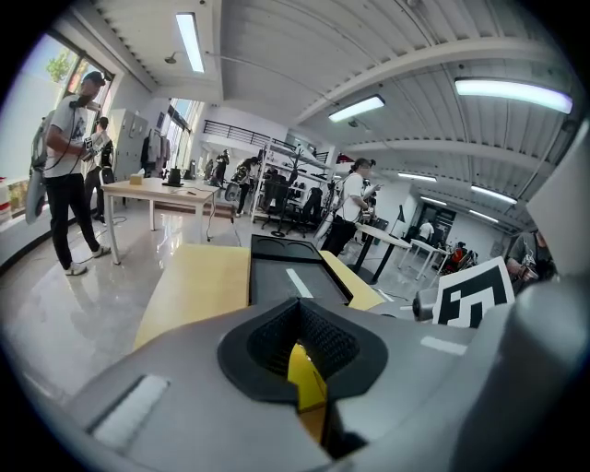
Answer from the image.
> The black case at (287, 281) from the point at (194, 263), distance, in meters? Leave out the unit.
0.662
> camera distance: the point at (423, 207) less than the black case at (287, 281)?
No
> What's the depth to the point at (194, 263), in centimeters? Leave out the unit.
80.3
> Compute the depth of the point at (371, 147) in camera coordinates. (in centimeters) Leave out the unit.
838.7
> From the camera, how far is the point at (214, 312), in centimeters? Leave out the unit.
55.5
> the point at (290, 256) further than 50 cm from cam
Yes
